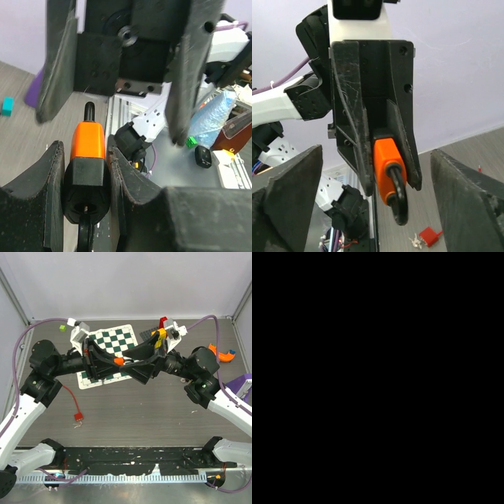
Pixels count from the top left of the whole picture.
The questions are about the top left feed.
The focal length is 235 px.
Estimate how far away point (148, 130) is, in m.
0.555
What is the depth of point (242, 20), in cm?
66.2
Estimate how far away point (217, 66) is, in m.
0.466
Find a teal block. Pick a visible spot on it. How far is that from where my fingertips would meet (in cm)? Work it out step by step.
Where the fingertips would meet: pixel (88, 151), depth ~ 14.9 cm
Teal block: pixel (6, 106), depth ~ 64.0 cm
Forward = object depth - fingertip depth = 64.0 - 14.9 = 49.1 cm
Right of the fingertips ~ -23.4 cm
Down from the fingertips ~ -6.2 cm
Distance = sqrt(forward**2 + right**2 + down**2) = sqrt(49.1**2 + (-23.4)**2 + (-6.2)**2) = 54.7 cm
